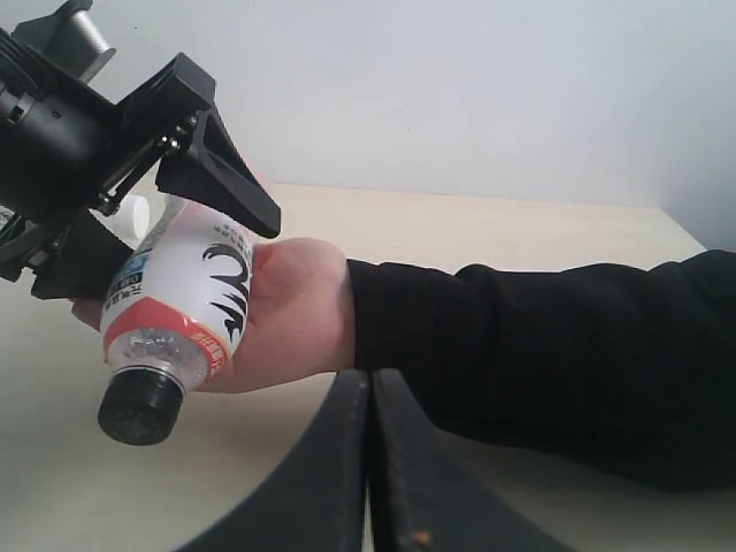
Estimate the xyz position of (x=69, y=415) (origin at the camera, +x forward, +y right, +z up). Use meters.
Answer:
(0.350, -0.182, -0.100)

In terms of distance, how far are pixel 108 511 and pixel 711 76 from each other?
2.335 feet

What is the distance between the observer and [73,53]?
0.29 m

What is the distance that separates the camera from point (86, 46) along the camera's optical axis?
289mm

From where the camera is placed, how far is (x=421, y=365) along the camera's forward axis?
0.900ft

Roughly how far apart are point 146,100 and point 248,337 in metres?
0.12

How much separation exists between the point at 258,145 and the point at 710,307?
22.27 inches

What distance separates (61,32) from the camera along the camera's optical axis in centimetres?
28.4

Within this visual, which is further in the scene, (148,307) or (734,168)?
(734,168)

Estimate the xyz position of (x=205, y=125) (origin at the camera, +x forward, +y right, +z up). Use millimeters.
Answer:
(251, -71, 56)

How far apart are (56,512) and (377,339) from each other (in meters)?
0.19

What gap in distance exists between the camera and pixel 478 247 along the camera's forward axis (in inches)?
23.34

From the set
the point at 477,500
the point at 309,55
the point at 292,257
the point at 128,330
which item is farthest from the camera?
the point at 309,55

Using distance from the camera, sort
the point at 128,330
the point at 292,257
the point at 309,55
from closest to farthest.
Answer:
the point at 128,330, the point at 292,257, the point at 309,55

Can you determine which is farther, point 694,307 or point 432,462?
point 694,307

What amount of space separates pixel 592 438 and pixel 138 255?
23.4 centimetres

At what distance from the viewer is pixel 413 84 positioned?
662 millimetres

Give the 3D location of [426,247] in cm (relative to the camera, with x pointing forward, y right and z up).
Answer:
(58.4, 6.1, 0.6)

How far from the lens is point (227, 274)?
0.833ft

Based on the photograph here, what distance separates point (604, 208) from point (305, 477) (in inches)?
27.94

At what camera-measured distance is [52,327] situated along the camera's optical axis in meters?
0.43

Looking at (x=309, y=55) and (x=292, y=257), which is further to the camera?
(x=309, y=55)

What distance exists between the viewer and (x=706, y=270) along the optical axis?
0.28 m
